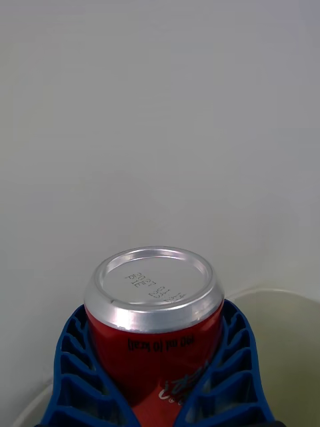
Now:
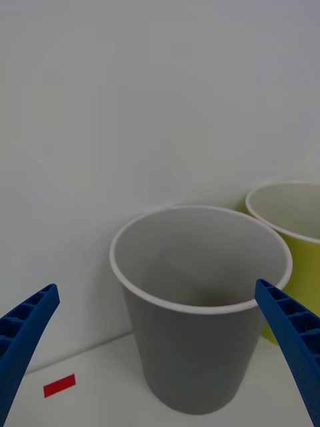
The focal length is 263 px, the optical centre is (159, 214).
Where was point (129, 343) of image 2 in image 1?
out of view
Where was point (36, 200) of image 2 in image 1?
out of view
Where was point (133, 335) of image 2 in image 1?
out of view
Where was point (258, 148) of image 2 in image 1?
[227, 257]
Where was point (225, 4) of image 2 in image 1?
[186, 79]
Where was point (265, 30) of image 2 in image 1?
[240, 114]
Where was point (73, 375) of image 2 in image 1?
out of view
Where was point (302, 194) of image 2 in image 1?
[278, 305]
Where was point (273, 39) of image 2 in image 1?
[250, 126]
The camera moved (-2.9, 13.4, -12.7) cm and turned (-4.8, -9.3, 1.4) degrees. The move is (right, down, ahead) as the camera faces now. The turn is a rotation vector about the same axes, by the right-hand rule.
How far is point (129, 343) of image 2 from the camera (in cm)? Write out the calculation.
In image 1: out of view, so can't triangulate
Depth by eye ≈ 45.3 cm
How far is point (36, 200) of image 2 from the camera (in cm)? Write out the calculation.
In image 1: out of view, so can't triangulate
Depth by eye ≈ 31.7 cm
